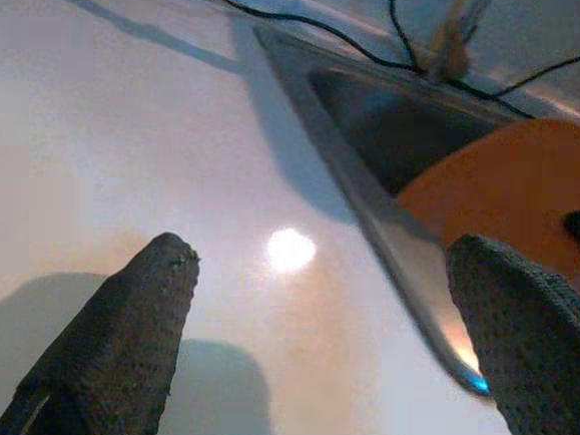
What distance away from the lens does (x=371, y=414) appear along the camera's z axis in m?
0.13

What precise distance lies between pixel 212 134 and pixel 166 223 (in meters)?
0.08

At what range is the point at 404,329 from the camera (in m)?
0.16

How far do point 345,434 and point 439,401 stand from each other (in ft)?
0.14

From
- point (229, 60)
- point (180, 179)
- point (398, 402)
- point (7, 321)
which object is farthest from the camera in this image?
point (229, 60)

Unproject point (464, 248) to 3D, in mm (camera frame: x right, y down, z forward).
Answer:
(41, 7, 96)

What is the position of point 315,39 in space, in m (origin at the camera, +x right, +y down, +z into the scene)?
(0.030, -0.216, 0.497)

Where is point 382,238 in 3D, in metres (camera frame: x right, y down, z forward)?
(0.047, 0.011, 0.206)

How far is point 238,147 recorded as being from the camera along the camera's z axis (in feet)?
0.73

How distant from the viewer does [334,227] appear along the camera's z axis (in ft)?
0.66

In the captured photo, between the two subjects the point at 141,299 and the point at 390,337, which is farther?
the point at 390,337

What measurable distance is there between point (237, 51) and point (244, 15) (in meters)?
0.13

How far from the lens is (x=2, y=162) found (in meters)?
0.15

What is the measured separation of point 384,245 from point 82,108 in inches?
6.28

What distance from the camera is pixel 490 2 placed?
1.801 ft

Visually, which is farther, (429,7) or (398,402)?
(429,7)

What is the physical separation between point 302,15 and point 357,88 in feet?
0.40

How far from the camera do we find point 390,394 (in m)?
0.14

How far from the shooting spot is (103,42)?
25.8 centimetres

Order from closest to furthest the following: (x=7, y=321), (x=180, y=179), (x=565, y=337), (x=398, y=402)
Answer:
1. (x=565, y=337)
2. (x=7, y=321)
3. (x=398, y=402)
4. (x=180, y=179)

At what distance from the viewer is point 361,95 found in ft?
1.53

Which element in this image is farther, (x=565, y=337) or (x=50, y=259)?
(x=50, y=259)
